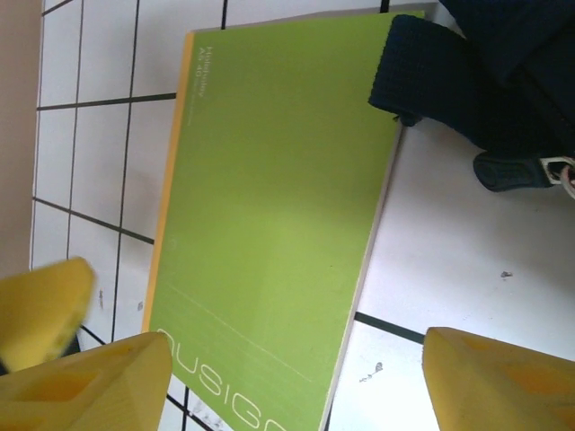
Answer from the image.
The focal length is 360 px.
Question: hey which is further back, point (356, 370) or point (269, 165)
Answer: point (269, 165)

Question: What depth would a depth sensor at the camera report for point (307, 305)?
Answer: 6.5 inches

Question: What's the z-distance of point (463, 39) from the camera?
Answer: 4.2 inches

Question: I wonder if point (295, 64) is further away from the camera than point (208, 266).
Answer: no

